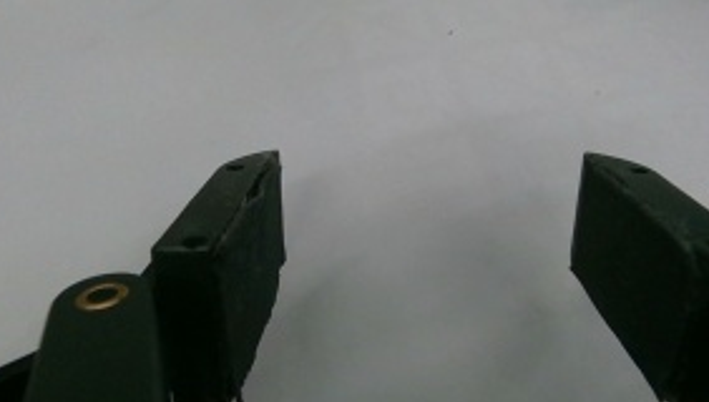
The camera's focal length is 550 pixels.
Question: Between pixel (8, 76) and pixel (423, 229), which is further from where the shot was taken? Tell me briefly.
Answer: pixel (8, 76)

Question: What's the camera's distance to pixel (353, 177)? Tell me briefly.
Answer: Maybe 132 mm.

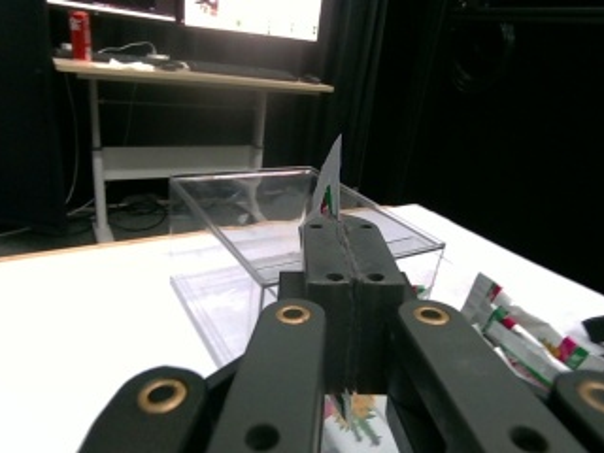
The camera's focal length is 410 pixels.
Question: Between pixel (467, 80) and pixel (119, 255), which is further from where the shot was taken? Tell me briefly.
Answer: pixel (467, 80)

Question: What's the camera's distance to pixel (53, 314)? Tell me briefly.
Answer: Maybe 341 mm.

